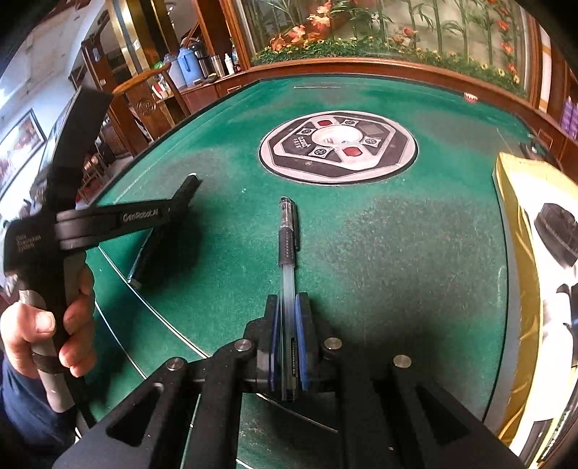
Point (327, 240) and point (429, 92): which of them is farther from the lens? point (429, 92)
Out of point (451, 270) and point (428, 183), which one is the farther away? point (428, 183)
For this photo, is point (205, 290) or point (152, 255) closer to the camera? point (205, 290)
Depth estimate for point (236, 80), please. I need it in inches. 46.7 in
